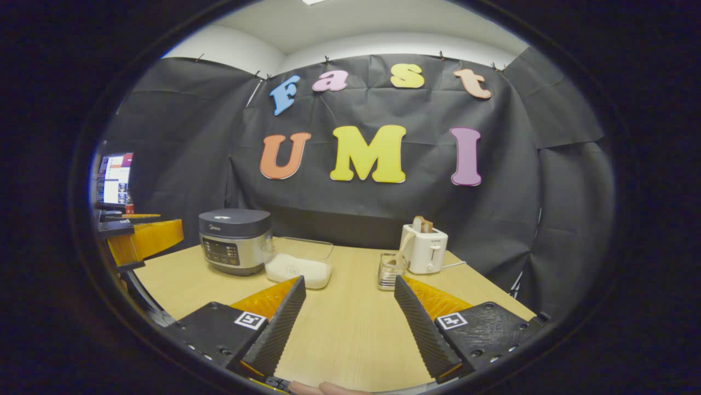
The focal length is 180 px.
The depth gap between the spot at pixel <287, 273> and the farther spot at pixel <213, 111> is 0.241 m.
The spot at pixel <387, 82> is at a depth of 0.745 m.
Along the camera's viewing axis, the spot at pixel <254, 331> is 0.057 m out.
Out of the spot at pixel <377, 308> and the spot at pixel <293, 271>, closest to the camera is the spot at pixel <377, 308>.
